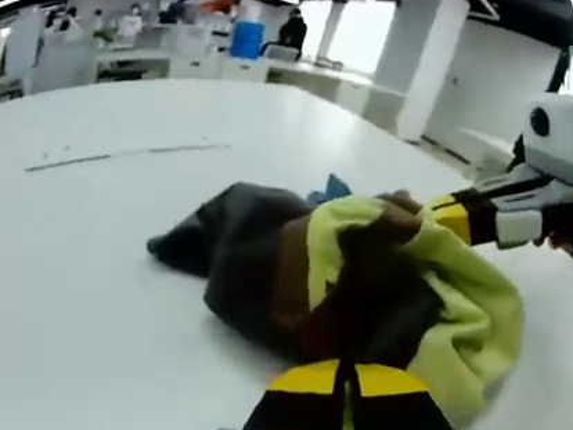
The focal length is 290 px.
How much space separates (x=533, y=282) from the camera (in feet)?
0.793

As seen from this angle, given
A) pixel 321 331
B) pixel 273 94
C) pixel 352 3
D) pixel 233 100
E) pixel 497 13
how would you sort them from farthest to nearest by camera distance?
pixel 352 3 > pixel 497 13 > pixel 273 94 > pixel 233 100 > pixel 321 331

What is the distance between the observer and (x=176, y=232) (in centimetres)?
18.6

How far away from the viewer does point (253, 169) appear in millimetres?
336

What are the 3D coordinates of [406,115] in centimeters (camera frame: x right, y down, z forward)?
(164.7, -146.1, 378.9)

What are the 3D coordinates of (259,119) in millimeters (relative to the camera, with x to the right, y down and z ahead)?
(-54, -176, 527)

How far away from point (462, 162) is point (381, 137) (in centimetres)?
425.6

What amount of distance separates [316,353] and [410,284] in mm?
53

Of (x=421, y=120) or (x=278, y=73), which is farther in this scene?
(x=421, y=120)

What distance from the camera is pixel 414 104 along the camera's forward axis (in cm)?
374.3

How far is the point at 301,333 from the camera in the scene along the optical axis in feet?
0.391

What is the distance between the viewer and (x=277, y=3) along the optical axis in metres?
5.491

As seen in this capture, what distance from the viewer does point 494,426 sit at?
4.11 inches

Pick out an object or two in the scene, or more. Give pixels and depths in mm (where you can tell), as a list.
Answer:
- crumpled garment [355,286]: 118 mm
- white table [56,286]

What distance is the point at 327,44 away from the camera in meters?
5.513

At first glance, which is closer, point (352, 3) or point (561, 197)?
point (561, 197)

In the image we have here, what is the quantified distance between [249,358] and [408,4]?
4906 mm

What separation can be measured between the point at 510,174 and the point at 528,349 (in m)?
0.148
